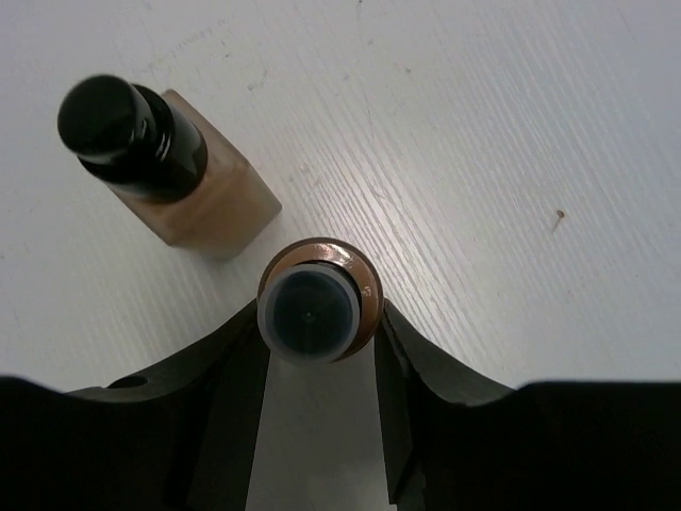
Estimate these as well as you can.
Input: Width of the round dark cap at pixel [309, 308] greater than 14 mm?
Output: Yes
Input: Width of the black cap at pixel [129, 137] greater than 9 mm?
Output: Yes
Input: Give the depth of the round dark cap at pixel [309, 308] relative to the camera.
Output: The round dark cap at pixel [309, 308] has a depth from the camera of 105 mm.
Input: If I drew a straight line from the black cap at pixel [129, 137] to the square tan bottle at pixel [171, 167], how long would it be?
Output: Between the black cap at pixel [129, 137] and the square tan bottle at pixel [171, 167], the distance is 12 mm.
